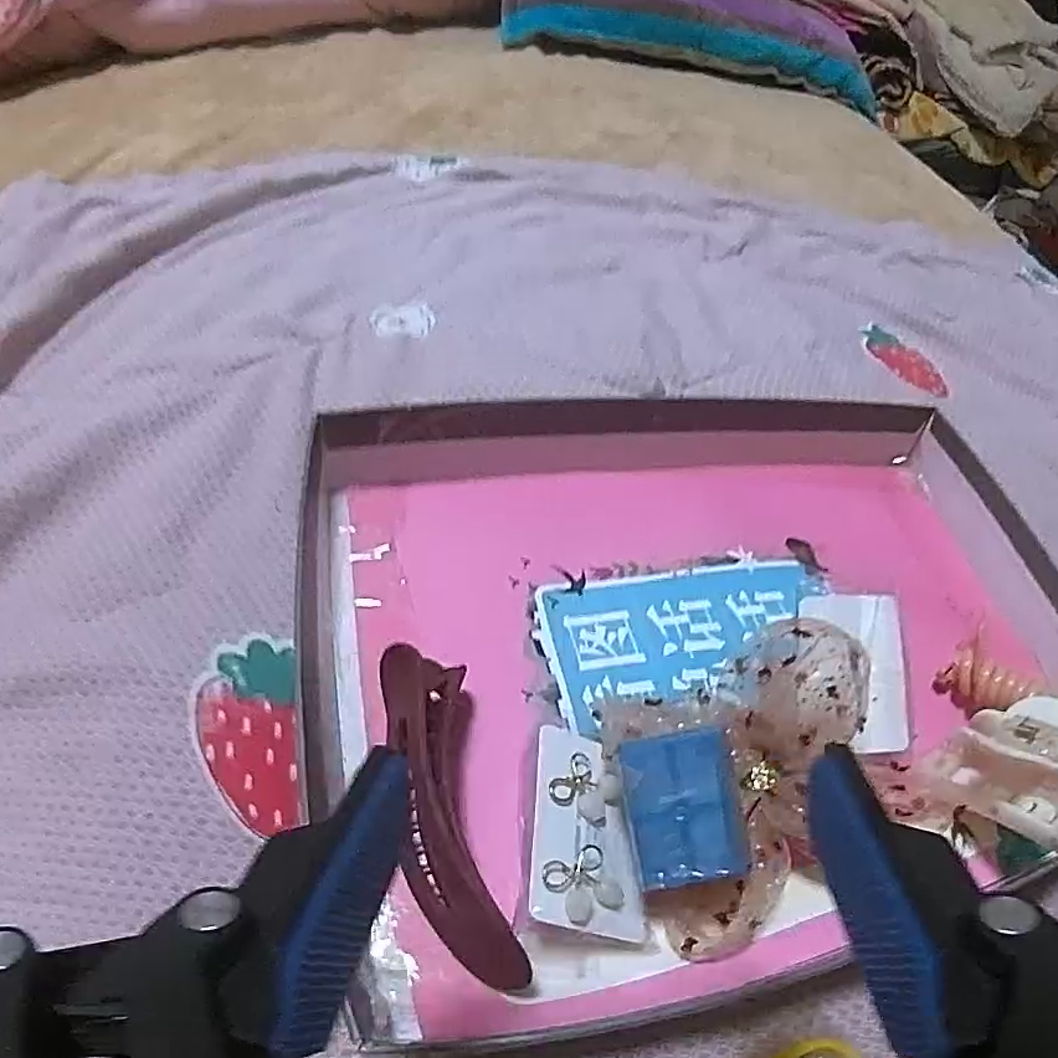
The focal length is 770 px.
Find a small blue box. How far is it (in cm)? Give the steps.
Pixel: (678, 801)
Edge pixels: (627, 819), (734, 799)
Span in pixels = √((734 - 627)² + (819 - 799)²) = 109 px
Physical span ≈ 2.9 cm
Depth = focal length · physical span / span in pixels = 770 · 2.9 / 109 = 20.5 cm
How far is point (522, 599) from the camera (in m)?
0.281
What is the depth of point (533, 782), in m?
0.234
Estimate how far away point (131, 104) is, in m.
0.621
